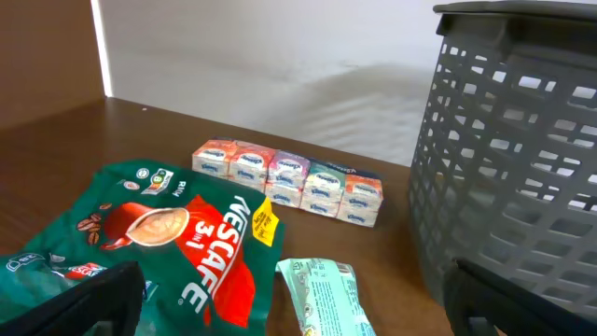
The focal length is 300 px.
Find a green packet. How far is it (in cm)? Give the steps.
Position in the image: (320, 279)
Endpoints: (295, 309), (356, 288)
Span in pixels = √((356 − 295)² + (309 − 288)²) = 65 px
Actual span ≈ 5.9 cm
Distance from the camera = focal length × actual span ÷ span in pixels = 300 × 5.9 ÷ 65 = 27.2 cm
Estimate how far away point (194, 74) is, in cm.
62.8
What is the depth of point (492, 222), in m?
0.247
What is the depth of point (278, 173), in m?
0.412
